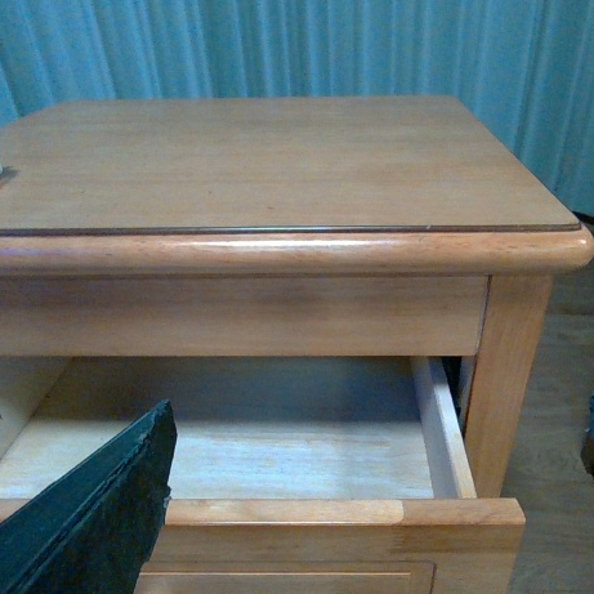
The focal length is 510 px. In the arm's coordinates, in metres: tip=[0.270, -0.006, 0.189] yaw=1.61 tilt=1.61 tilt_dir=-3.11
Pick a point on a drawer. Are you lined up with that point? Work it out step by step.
Drawer: pixel (324, 481)
Where the gripper would land if lowered vertically: (373, 555)
Offset right in the image ≈ -0.023 m
Offset up in the image ≈ 0.191 m
Image right, in the arm's axes = (cos(yaw), sin(yaw)) = (cos(1.61), sin(1.61)) = (-0.039, 0.999)
Image up, in the arm's axes = (-sin(yaw), cos(yaw)) = (-0.999, -0.039)
Move = offset right × image right + offset up × image up = -0.023 × (-0.039, 0.999) + 0.191 × (-0.999, -0.039) = (-0.190, -0.030) m
Goal = tip + move = (0.270, -0.006) + (-0.190, -0.030) = (0.080, -0.036) m
Length of the move = √((-0.190)² + (-0.030)²) = 0.192 m
Lined up (within 0.02 m)? 0.192 ≥ 0.02, so no
